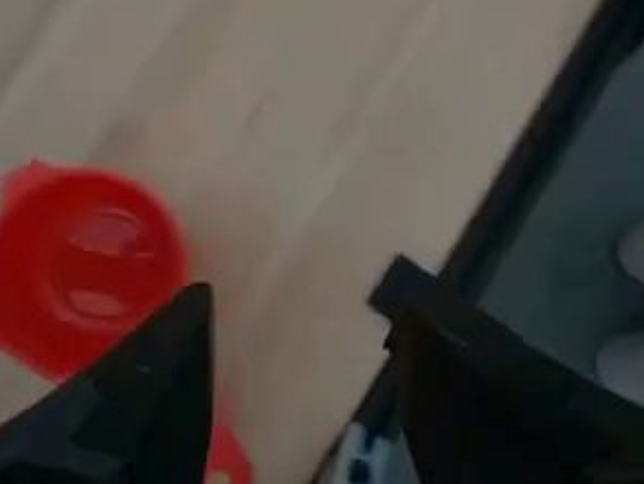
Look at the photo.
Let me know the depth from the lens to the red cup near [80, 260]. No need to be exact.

about 29 centimetres

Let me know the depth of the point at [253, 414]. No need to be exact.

about 31 centimetres

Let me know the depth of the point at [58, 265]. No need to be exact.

about 28 centimetres

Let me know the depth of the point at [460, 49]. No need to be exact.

about 31 centimetres

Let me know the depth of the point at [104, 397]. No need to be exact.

about 7 centimetres

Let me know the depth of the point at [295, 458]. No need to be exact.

about 31 centimetres

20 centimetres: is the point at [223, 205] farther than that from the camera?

yes

